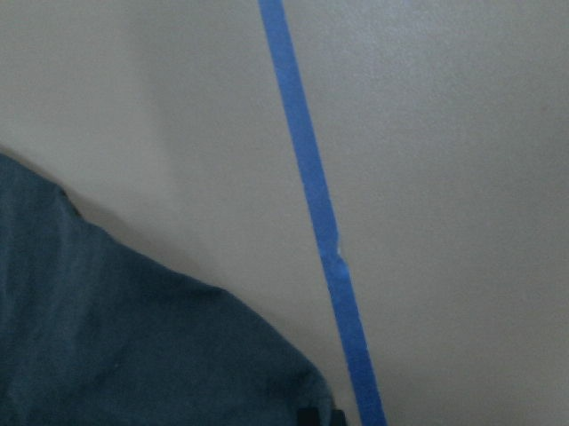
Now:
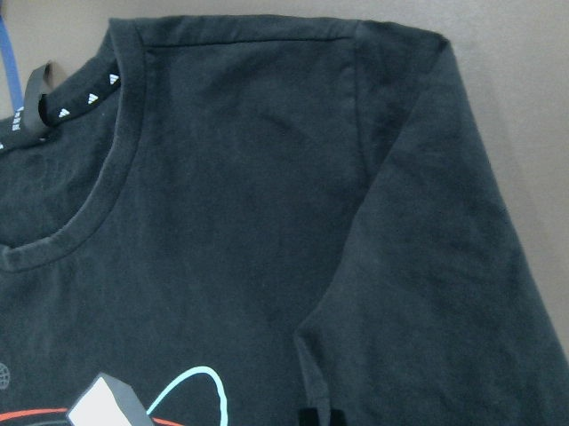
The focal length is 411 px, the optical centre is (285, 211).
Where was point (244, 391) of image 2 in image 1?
out of view
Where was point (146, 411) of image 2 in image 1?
out of view
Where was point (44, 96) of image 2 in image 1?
out of view
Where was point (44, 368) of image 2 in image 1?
out of view
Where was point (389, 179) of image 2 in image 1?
out of view
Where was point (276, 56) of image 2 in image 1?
out of view
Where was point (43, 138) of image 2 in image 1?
out of view
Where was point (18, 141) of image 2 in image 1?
out of view
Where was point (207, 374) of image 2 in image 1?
out of view
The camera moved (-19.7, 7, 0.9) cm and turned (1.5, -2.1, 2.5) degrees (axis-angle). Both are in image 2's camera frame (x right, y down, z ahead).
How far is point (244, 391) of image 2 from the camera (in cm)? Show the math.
Same point in image 1: out of view, so can't triangulate
Depth ~ 22.4 cm
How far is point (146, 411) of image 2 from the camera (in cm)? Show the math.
Same point in image 1: out of view, so can't triangulate
Depth ~ 24.2 cm
